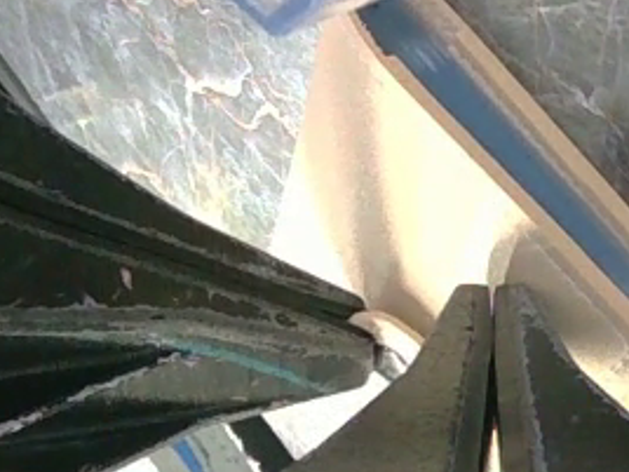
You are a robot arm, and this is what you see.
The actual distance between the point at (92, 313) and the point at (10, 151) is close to one inch.
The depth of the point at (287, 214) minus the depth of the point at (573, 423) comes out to four inches.
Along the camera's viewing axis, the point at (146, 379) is six inches out.
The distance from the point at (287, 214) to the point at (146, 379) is two inches.
